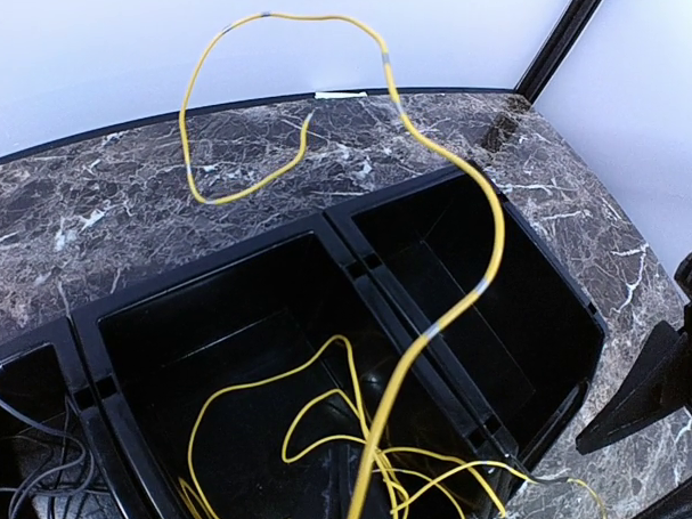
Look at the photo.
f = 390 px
camera-to-point x=460, y=152 distance ... 15.2 inches
point x=177, y=330 vs point x=268, y=110 nearer camera ... Point x=177, y=330
point x=311, y=443 range from camera ... 7.6 inches
point x=384, y=0 depth value ... 13.3 inches
nearest pick (point x=594, y=221, point x=421, y=267) ... Point x=421, y=267
direct distance point x=384, y=0–point x=268, y=110 ... 6.6 inches
point x=594, y=221 ↔ point x=177, y=330 distance ... 17.7 inches
